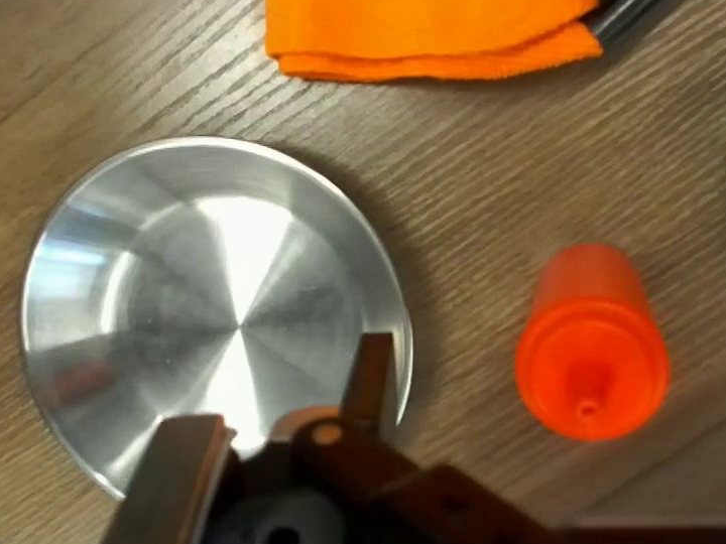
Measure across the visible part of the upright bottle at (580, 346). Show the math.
Real size: about 3.5 cm
Opposite edges: (514, 368), (654, 322)
Apparent size = sqrt((654 - 514)^2 + (368 - 322)^2) = 147 px
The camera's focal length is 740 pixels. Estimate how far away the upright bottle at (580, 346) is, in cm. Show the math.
Distance = focal length * real size / apparent size = 740 * 3.5 / 147 = 17.6 cm
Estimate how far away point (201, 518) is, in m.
0.09
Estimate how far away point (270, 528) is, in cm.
11.3
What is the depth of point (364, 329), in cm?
26.6
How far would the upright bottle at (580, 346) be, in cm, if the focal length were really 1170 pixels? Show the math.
Distance = focal length * real size / apparent size = 1170 * 3.5 / 147 = 27.9 cm
